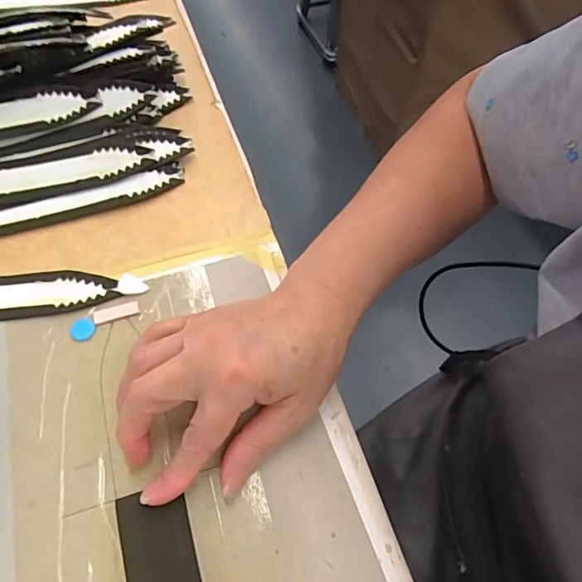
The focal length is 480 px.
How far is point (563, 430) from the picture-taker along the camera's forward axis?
24.7cm

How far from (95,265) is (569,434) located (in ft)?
1.036

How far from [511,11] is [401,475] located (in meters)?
1.153

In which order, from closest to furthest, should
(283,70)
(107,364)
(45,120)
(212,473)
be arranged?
(212,473), (107,364), (45,120), (283,70)

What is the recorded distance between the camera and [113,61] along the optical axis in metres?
0.401

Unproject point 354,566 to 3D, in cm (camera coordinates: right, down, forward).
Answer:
(3.3, 14.5, 25.4)

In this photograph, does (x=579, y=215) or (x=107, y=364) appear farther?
(x=107, y=364)

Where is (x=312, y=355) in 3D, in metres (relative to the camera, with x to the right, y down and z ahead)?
(0.012, 0.036, 0.270)

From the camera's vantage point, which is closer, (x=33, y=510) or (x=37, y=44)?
(x=33, y=510)

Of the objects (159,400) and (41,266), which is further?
(41,266)

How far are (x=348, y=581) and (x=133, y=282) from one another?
0.230 m

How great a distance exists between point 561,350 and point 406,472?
0.774ft

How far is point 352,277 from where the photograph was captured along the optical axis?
0.977 feet

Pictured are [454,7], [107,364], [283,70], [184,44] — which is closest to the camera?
[107,364]

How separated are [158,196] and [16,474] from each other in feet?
0.709

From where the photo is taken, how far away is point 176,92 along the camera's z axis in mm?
445

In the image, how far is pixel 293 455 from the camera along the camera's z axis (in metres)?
0.280

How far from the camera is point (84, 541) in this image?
0.845 ft

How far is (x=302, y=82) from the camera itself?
1.935 m

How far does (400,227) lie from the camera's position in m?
0.318

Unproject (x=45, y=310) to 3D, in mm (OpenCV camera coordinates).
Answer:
(-167, 13, 328)

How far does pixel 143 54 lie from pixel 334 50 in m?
1.487

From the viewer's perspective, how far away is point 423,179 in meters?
0.331
